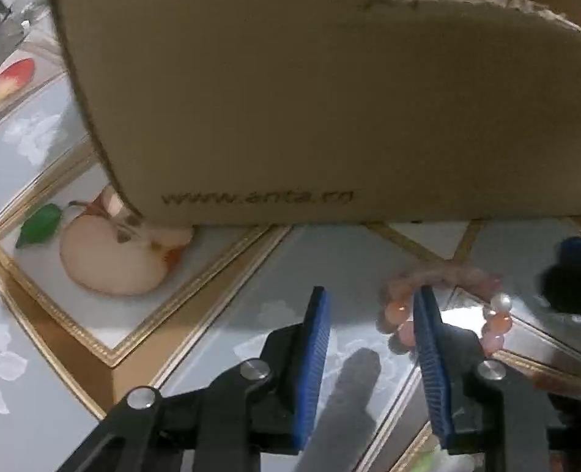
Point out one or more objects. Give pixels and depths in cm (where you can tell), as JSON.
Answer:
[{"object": "tablecloth", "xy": [30, 337]}, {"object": "box", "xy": [367, 86], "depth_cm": 9.8}]

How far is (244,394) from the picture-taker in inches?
3.02

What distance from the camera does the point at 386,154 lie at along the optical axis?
4.89 inches

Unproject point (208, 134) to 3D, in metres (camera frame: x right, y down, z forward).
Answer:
(-0.027, -0.031, 0.114)

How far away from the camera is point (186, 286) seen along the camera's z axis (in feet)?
0.498

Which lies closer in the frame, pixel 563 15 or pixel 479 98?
pixel 479 98

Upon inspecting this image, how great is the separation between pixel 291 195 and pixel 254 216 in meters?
0.021

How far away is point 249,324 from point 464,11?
0.128m

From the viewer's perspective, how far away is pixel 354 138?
0.117m

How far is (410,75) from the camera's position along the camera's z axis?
93mm

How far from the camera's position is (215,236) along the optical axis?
164mm

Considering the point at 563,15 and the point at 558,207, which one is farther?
the point at 563,15

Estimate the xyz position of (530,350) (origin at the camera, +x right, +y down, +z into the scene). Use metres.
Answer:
(0.104, 0.054, 0.137)

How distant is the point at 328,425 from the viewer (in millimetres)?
125

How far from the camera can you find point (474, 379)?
7.2 cm

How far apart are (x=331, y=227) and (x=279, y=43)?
0.096 m

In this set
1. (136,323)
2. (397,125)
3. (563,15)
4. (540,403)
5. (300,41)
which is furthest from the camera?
(563,15)

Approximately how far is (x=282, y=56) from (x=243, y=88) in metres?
0.015
